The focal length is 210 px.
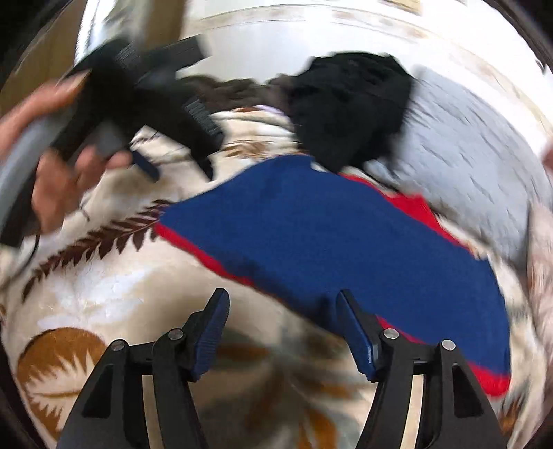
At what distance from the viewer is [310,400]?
0.105 m

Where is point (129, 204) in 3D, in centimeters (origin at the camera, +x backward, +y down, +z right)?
(-20.7, -3.9, -18.2)

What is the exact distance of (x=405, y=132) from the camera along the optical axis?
34.6cm

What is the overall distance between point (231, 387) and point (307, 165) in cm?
29.9

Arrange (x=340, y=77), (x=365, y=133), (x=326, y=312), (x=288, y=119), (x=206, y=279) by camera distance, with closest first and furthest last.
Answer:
(x=326, y=312) < (x=206, y=279) < (x=365, y=133) < (x=340, y=77) < (x=288, y=119)

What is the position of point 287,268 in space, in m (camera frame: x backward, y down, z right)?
(-0.158, 0.024, 0.005)

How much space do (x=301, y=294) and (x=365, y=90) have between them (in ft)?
1.605

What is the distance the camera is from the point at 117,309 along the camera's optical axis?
0.119m

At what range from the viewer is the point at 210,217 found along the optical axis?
0.187 meters

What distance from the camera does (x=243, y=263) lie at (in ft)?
0.511

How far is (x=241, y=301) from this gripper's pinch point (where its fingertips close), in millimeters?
43

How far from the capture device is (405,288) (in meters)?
0.160

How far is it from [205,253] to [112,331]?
99 millimetres

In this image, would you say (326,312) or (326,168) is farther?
(326,168)

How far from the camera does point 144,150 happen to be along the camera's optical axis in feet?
1.155

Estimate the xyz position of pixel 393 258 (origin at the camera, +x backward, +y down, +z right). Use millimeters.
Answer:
(-183, 21, 108)

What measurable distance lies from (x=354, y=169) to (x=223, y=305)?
1.394ft

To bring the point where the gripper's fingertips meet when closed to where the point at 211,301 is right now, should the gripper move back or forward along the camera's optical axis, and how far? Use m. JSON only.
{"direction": "back", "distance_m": 0.030}

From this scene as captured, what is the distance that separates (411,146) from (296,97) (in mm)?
332

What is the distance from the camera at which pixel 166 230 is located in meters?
0.170

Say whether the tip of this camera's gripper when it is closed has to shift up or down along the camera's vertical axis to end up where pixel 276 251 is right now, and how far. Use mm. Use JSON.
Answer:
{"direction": "up", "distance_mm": 24}

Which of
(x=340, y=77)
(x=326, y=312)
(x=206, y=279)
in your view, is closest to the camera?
(x=326, y=312)

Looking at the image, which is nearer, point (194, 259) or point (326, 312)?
point (326, 312)

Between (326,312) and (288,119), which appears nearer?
(326,312)

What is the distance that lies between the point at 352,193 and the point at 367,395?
0.232m

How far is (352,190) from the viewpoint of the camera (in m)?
0.271

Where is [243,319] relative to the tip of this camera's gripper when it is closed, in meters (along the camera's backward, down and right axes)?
(-0.015, 0.024, -0.028)
